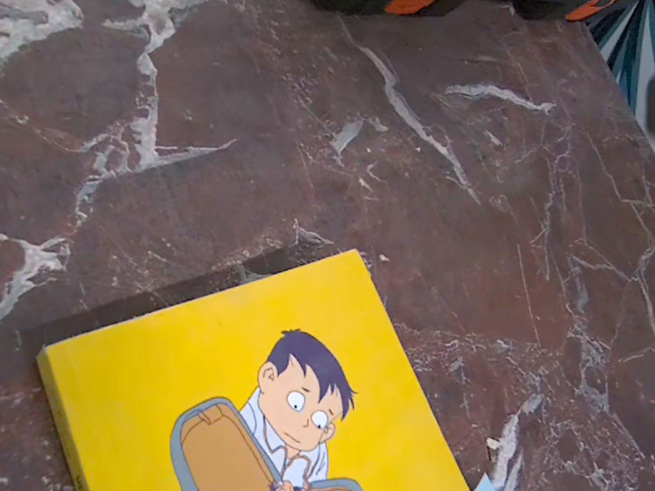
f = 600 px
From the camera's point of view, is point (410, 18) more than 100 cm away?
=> No.
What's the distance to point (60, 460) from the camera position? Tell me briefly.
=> Relative to the camera, point (60, 460) sits at a depth of 18.2 cm.
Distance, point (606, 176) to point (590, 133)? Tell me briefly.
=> Point (606, 176) and point (590, 133) sit about 3.6 cm from each other.
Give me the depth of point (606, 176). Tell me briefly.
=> Point (606, 176) sits 51.9 cm from the camera.
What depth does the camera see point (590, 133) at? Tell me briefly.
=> From where the picture was taken, point (590, 133) is about 53.1 cm away.
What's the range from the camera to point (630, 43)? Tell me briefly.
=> From where the picture was taken, point (630, 43) is about 66.2 cm away.
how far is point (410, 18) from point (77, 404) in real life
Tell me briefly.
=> A straight line from point (77, 404) to point (410, 18) would be 33.8 cm long.
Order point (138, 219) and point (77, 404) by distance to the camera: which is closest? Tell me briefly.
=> Of point (138, 219) and point (77, 404), nearest the camera position is point (77, 404).
